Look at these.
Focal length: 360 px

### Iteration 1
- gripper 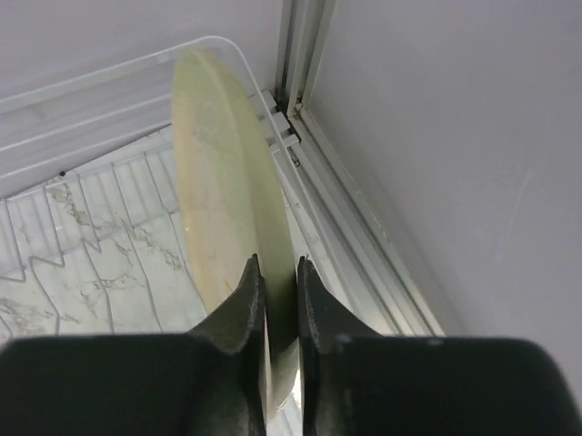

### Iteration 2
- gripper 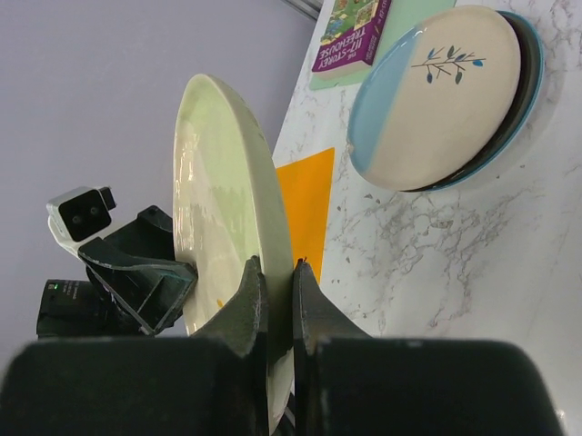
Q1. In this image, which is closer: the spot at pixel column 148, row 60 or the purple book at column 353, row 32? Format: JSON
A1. {"value": "purple book at column 353, row 32"}

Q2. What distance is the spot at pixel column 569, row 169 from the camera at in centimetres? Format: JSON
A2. {"value_cm": 29.1}

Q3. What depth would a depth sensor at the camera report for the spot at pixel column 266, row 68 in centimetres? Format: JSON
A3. {"value_cm": 78.9}

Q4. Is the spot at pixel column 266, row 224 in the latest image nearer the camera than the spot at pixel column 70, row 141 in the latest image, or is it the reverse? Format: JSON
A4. {"value": "spot at pixel column 266, row 224 in the latest image"}

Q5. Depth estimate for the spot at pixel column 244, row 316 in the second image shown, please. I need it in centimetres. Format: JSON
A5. {"value_cm": 8.8}

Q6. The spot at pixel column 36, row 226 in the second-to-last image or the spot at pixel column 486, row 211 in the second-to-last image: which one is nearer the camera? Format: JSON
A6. {"value": "spot at pixel column 486, row 211 in the second-to-last image"}

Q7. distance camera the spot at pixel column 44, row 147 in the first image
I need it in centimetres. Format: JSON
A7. {"value_cm": 28.4}

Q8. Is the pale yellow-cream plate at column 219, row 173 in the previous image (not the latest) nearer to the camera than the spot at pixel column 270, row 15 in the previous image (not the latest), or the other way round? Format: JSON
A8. {"value": "pale yellow-cream plate at column 219, row 173 in the previous image (not the latest)"}

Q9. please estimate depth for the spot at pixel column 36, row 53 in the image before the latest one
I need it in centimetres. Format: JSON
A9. {"value_cm": 21.5}

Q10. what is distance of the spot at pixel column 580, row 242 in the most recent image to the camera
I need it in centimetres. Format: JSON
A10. {"value_cm": 27.2}

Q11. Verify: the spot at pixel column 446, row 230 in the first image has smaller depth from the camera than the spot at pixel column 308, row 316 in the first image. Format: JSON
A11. {"value": false}

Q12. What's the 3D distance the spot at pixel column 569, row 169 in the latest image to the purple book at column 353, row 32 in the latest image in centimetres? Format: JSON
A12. {"value_cm": 41.0}

